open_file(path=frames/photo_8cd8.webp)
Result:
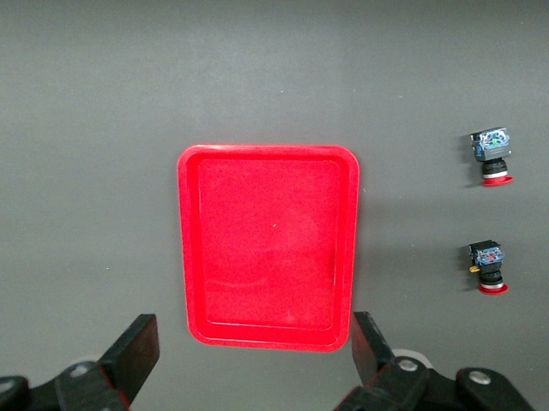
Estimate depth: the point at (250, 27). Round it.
approximately 18 inches
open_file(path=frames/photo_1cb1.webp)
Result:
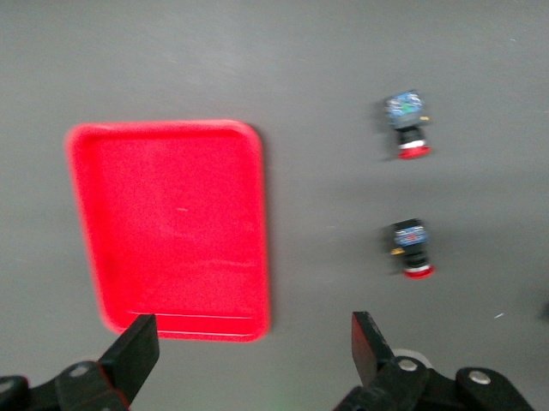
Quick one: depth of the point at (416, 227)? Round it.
approximately 17 inches
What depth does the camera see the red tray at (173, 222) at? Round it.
approximately 19 inches
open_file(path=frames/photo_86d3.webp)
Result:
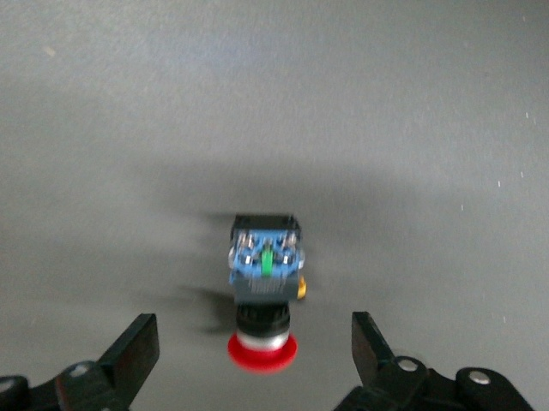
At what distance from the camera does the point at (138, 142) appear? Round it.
approximately 6 inches
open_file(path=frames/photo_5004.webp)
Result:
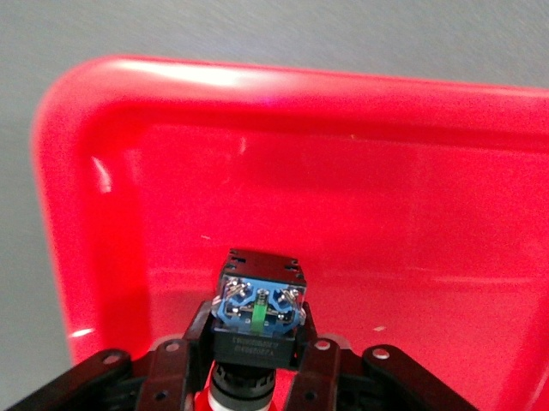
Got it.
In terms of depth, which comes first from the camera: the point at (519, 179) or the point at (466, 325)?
the point at (519, 179)
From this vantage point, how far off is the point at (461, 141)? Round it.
approximately 5 inches
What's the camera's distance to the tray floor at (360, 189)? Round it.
approximately 6 inches
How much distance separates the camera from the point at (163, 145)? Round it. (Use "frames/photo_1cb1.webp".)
approximately 18 inches
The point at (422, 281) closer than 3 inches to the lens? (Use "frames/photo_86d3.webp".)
no
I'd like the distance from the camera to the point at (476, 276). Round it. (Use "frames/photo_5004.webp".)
approximately 6 inches
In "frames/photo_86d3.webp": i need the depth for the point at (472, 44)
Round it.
approximately 7 inches
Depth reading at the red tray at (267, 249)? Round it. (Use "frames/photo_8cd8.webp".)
approximately 21 inches
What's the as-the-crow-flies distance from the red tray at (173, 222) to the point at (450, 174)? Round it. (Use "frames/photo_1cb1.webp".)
approximately 15 inches
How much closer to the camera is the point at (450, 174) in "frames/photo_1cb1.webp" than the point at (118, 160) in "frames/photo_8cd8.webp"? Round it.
4 inches
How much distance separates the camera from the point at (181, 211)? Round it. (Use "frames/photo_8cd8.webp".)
approximately 20 inches
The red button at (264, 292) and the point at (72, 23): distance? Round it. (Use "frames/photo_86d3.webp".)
approximately 6 inches
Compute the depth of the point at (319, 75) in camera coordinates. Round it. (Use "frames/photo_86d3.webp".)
approximately 6 inches
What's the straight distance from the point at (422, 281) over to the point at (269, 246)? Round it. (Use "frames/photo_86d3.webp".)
approximately 4 inches
